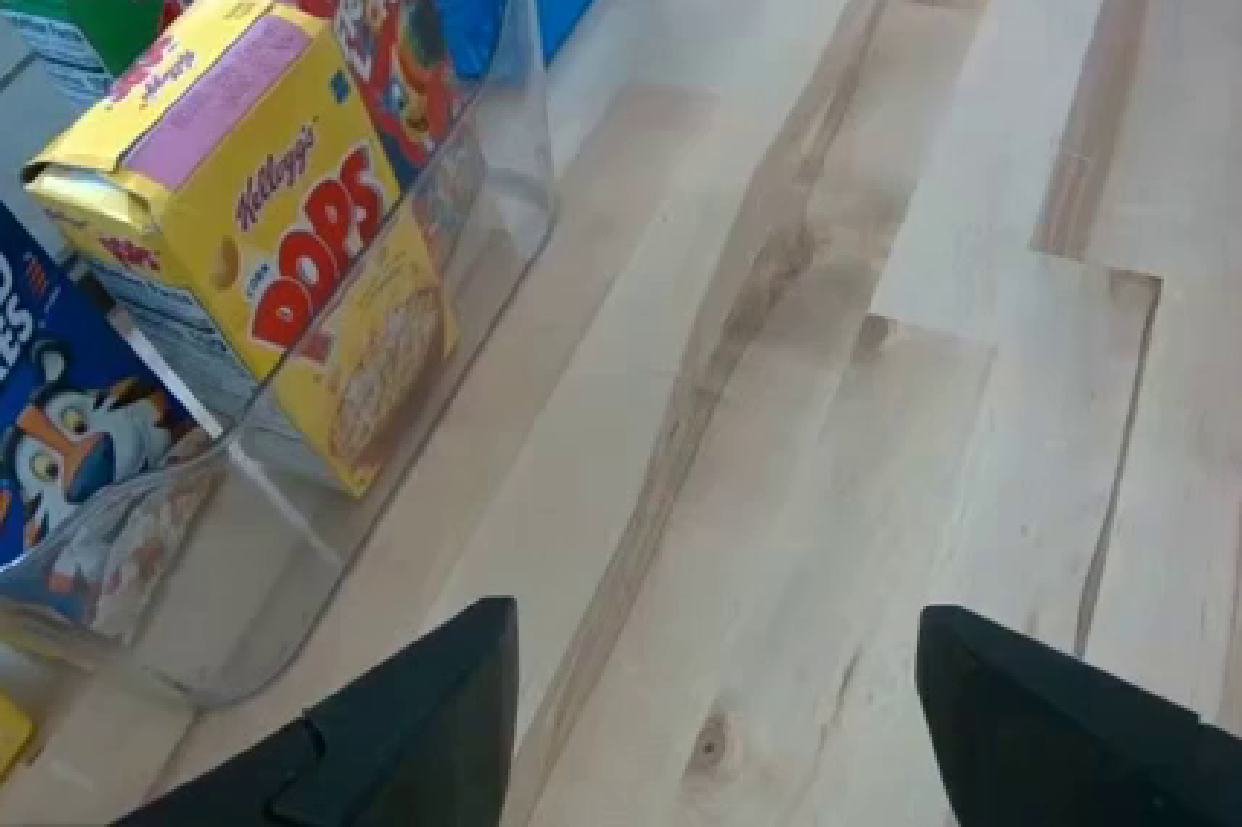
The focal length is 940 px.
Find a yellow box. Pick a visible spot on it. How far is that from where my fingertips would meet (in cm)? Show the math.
Where the fingertips would meet: pixel (722, 640), depth ≈ 11.0 cm
Yellow box: pixel (216, 190), depth ≈ 21.1 cm
Forward = object depth − fingertip depth = 21.1 − 11.0 = 10.1 cm
Right of the fingertips ≈ -10.5 cm
Down from the fingertips ≈ -8.4 cm
Straight-line distance = √(forward² + right² + down²) = √(10.1² + (-10.5)² + (-8.4)²) = 16.8 cm
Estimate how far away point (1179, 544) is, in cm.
26.1
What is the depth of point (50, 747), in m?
0.272
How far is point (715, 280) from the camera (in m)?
0.334
